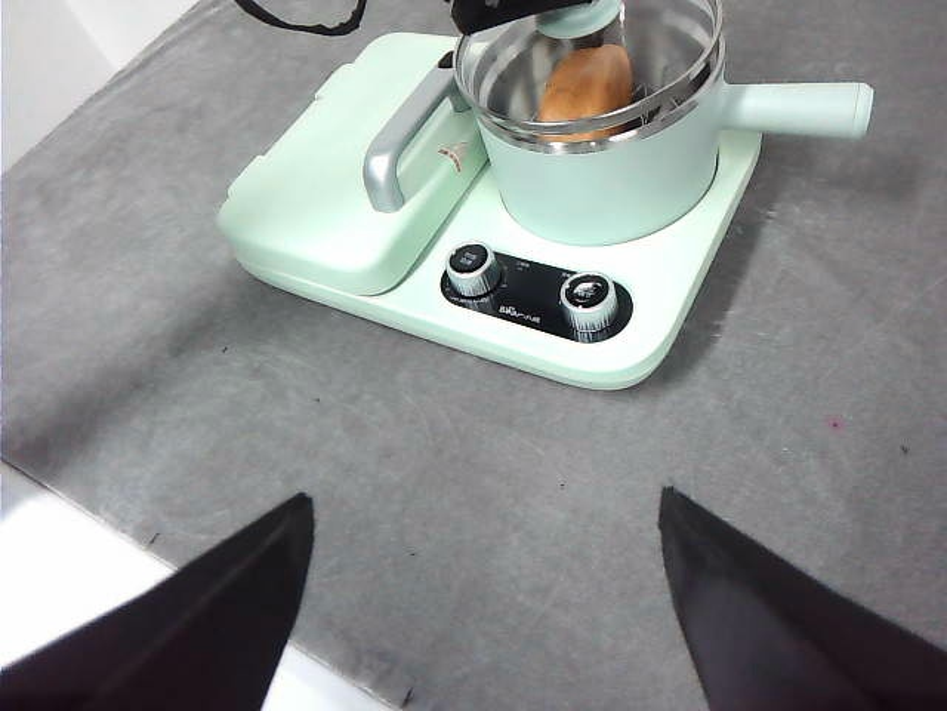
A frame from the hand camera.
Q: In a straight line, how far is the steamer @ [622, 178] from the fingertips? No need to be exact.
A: Distance is 31cm.
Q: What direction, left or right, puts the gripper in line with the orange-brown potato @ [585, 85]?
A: Right, I think.
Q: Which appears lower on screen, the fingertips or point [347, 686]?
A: Point [347, 686] is lower in the camera image.
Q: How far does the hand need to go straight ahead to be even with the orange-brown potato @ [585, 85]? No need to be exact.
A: I'd say 34cm.
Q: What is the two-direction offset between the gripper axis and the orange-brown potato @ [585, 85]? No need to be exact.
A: The gripper should go 6cm right and 8cm up.
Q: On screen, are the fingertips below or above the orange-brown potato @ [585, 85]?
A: In the picture, the fingertips are below the orange-brown potato @ [585, 85].
